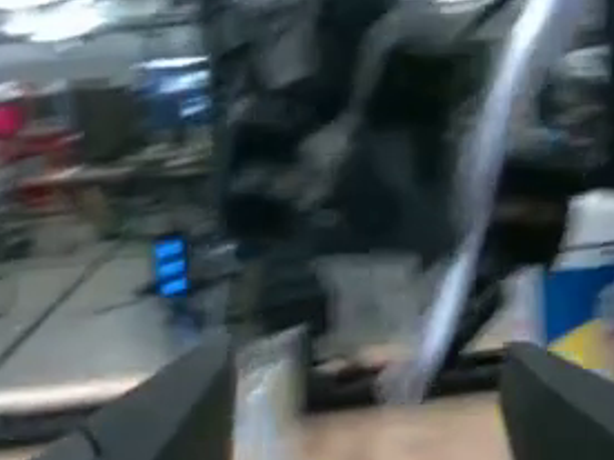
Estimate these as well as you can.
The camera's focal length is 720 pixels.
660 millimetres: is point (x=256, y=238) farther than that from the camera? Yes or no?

no

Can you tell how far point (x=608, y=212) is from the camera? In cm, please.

around 65.2 centimetres

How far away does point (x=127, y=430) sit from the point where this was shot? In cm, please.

around 7.3 centimetres

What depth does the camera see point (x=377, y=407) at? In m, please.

around 0.794 metres

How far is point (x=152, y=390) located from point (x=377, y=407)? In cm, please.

around 73.7 centimetres

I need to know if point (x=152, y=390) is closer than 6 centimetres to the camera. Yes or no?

no

